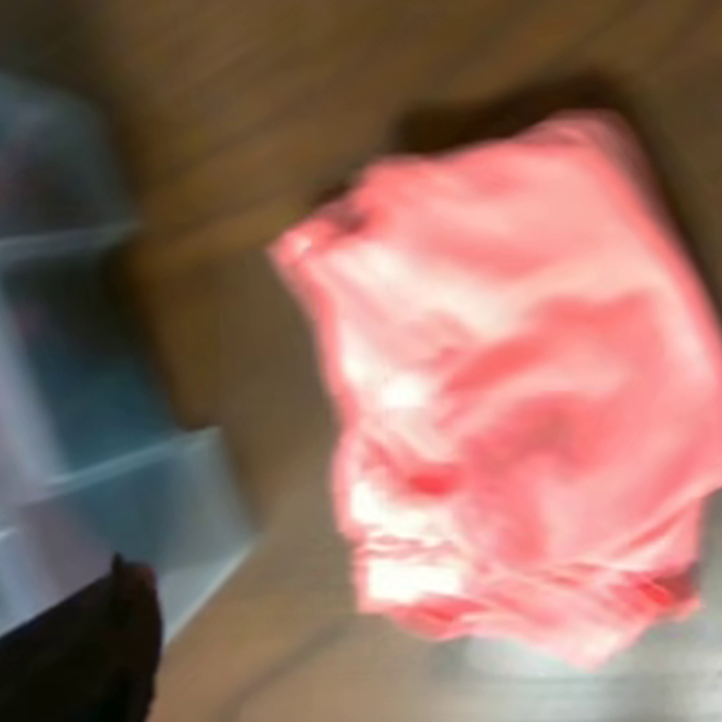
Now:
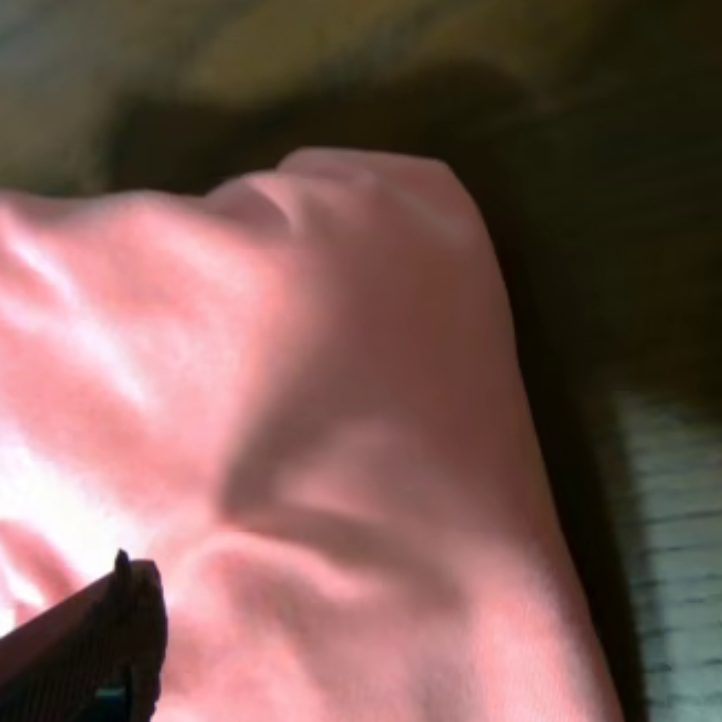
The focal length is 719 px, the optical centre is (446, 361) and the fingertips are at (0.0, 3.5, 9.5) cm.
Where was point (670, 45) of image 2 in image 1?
[700, 44]
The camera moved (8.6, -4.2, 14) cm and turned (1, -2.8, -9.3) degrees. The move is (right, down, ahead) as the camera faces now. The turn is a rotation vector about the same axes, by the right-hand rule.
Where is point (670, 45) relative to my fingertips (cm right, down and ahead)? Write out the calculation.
Match in image 1: (700, 44)
Lens distortion: too large to triangulate
Depth: about 11.2 cm
Right of the camera = (x - centre x) * depth / focal length = (670 - 446) * 11.2 / 719 = 3.5 cm
Down from the camera = (y - centre y) * depth / focal length = (45 - 361) * 11.2 / 719 = -4.9 cm
From the fingertips = (right, down, depth) - fingertips = (3.5, -4.9, 11.2) - (0.0, 3.5, 9.5) = (3.5, -8.4, 1.7) cm
If I closed now, would that point be between the fingertips? no
